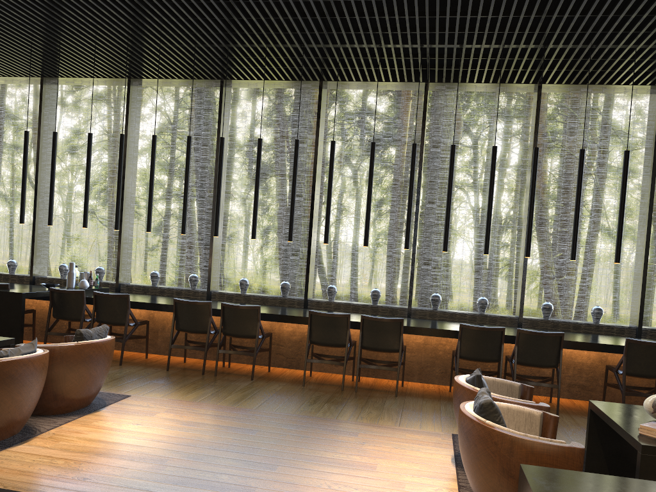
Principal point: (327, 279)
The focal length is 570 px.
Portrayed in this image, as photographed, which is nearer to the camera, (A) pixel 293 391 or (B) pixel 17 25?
(A) pixel 293 391

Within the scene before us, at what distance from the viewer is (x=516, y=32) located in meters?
6.03

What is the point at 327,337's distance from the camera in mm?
6209

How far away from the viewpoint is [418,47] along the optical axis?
6621mm

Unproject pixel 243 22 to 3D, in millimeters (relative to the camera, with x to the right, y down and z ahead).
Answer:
(-949, -2894, 6389)

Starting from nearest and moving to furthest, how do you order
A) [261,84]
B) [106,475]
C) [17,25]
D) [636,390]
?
1. [106,475]
2. [636,390]
3. [17,25]
4. [261,84]

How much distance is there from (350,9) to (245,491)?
521 cm

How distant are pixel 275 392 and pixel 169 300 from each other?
8.38 feet

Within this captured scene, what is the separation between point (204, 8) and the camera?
19.9ft

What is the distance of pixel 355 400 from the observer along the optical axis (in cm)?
570

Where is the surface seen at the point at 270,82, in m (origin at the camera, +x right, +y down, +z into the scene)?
(-0.84, -2.90, 8.35)

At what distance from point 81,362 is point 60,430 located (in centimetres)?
54

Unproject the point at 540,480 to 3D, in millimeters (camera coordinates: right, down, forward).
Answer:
(892, 842, 2381)

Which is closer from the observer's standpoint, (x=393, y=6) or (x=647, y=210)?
(x=393, y=6)

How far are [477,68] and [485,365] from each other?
3710 mm

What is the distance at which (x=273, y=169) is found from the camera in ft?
27.4

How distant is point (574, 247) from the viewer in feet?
21.1

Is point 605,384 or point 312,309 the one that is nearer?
point 605,384

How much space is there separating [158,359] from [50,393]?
270 centimetres

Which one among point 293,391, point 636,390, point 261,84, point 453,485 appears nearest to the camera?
point 453,485

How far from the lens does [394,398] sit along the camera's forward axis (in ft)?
19.3

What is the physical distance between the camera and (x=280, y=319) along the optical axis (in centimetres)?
672

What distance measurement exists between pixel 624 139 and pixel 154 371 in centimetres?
1873
